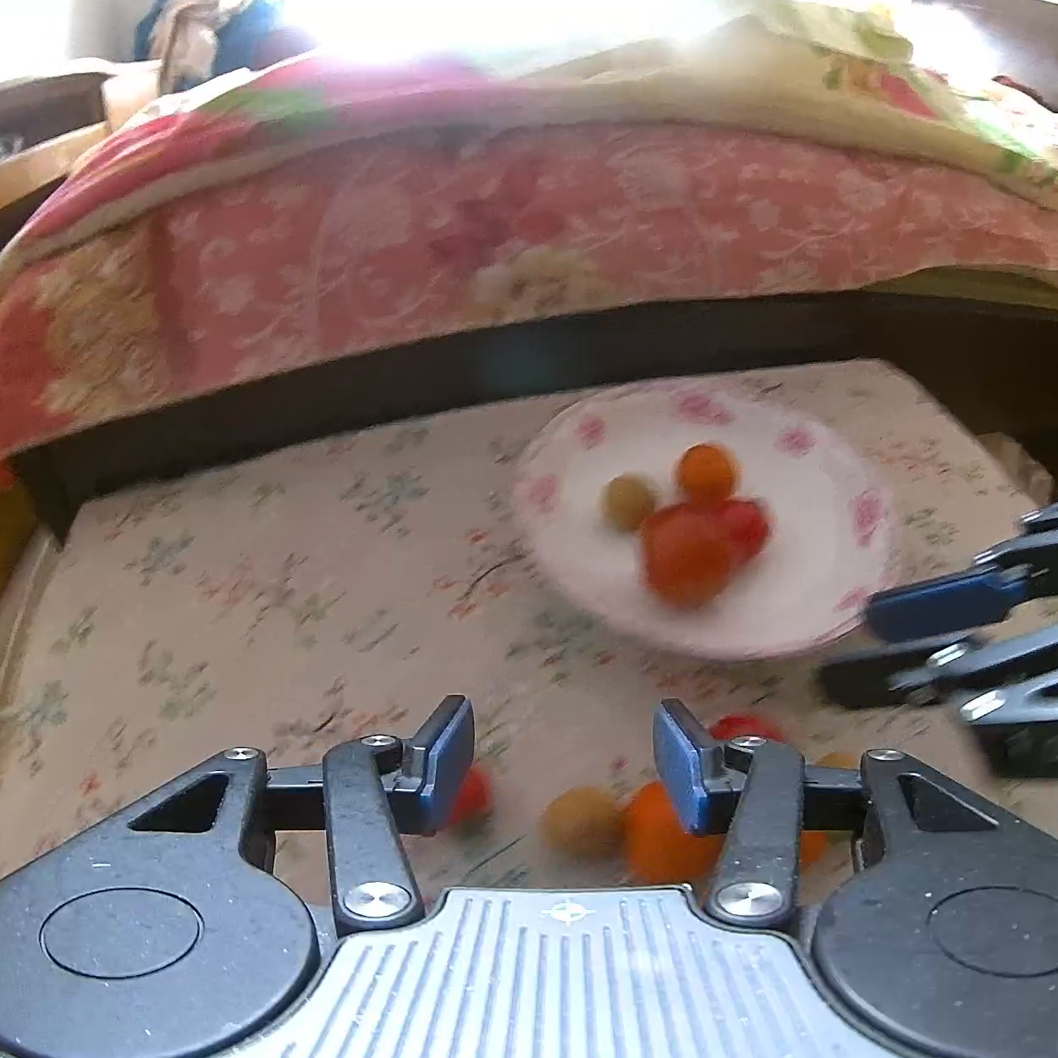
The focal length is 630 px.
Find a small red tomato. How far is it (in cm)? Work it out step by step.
Location: (745, 520)
Endpoints: (734, 499), (760, 551)
Apparent size = √((760 - 734)² + (551 - 499)²) = 58 px
Physical size ≈ 2.6 cm
Depth = focal length × physical size / apparent size = 630 × 2.6 / 58 = 28.2 cm
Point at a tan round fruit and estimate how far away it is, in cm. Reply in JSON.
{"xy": [585, 825], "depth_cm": 19.3}
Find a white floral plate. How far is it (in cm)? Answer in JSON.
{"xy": [829, 550], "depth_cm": 29.1}
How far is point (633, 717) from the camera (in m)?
0.244
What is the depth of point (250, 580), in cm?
28.5
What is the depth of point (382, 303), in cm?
32.3
